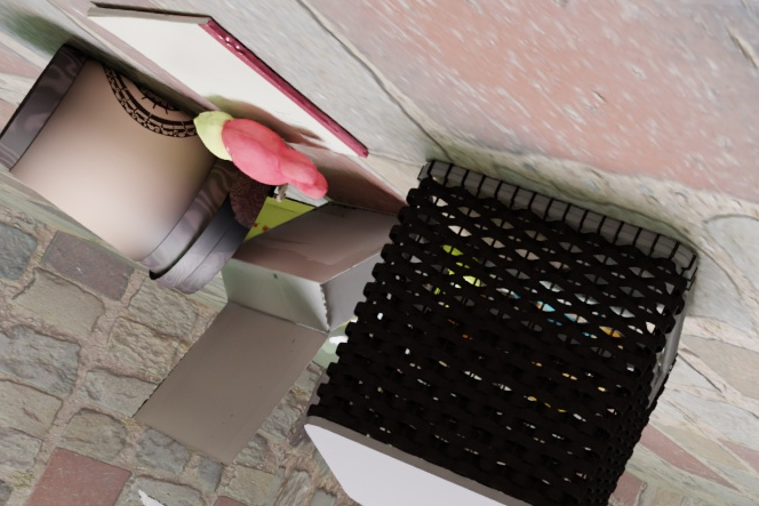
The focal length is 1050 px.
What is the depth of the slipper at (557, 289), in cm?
110.7
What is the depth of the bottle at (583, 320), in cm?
119.4
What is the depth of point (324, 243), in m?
1.264
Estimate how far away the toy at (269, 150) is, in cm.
95.5
